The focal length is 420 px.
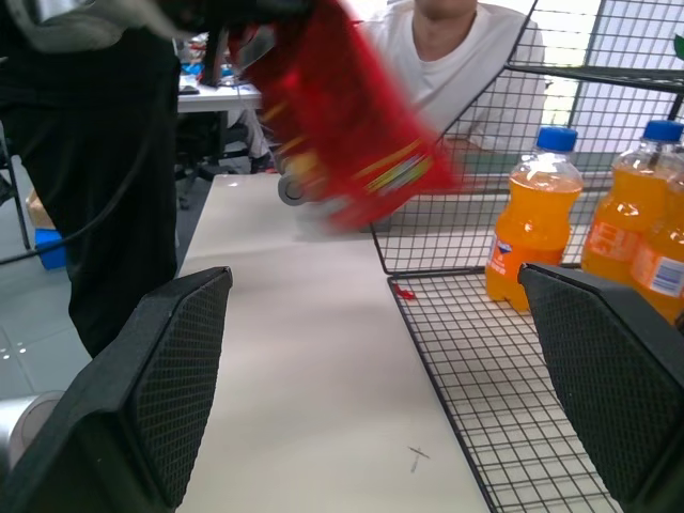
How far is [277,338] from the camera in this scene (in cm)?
35.1

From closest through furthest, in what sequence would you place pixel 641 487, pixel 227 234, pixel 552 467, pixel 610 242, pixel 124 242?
1. pixel 641 487
2. pixel 552 467
3. pixel 610 242
4. pixel 227 234
5. pixel 124 242

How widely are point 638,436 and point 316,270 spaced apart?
1.300ft

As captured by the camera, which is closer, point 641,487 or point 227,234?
point 641,487

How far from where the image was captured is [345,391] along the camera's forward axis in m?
0.301

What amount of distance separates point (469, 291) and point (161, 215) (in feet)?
2.229

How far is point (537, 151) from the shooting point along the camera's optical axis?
35.6cm

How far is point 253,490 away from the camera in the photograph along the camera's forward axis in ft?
0.766

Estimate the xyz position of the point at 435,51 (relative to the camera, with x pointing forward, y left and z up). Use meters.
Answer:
(0.857, -0.206, 0.414)

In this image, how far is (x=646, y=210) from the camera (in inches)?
15.16

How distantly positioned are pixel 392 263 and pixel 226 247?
0.195 meters

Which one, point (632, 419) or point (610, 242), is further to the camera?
point (610, 242)

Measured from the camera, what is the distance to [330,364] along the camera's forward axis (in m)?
0.326

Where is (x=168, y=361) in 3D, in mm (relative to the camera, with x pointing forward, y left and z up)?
(65, 26, -17)

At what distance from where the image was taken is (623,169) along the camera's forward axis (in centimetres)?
39.7

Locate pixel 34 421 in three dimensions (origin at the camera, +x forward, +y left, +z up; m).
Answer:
(0.324, 0.232, -0.129)

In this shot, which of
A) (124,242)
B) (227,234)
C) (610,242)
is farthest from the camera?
(124,242)

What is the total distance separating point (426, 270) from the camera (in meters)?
0.452

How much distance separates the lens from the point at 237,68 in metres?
0.267

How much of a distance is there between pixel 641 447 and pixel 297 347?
29.4 cm

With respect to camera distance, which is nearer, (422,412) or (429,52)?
(422,412)

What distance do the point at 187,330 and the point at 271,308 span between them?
0.322m

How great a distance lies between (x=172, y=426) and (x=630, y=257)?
0.456 m
